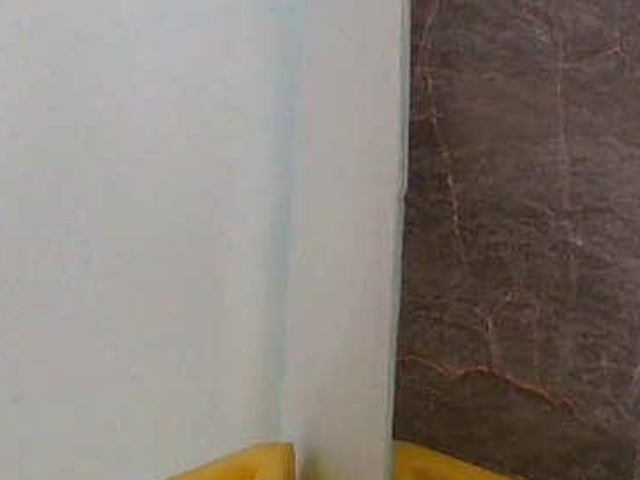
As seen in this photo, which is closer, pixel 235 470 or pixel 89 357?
pixel 235 470

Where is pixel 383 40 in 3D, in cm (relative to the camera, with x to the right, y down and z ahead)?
(0.9, -2.7, 9.3)

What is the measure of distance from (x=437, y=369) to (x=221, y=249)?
0.04m

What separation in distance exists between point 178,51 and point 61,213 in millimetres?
34

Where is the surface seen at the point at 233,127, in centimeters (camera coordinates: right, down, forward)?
(-1.4, -1.8, 10.9)

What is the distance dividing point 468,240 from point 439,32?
3.3 centimetres

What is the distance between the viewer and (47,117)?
4.65 inches

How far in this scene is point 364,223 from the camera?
9.1 cm

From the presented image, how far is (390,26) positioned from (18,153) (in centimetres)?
7.0

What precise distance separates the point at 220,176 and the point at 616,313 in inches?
2.51

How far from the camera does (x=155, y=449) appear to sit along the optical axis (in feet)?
0.37

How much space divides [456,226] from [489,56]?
26 millimetres

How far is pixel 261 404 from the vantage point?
10.7 centimetres

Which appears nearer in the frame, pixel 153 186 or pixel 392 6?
pixel 392 6

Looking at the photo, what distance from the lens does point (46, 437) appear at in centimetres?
11.8

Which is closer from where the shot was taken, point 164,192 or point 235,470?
point 235,470

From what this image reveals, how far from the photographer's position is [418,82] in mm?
104

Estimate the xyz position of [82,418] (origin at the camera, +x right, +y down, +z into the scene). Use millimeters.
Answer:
(-40, 30, 116)

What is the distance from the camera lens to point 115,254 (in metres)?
0.12

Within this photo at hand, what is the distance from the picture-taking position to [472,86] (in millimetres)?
102

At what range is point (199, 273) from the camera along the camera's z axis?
0.11 m
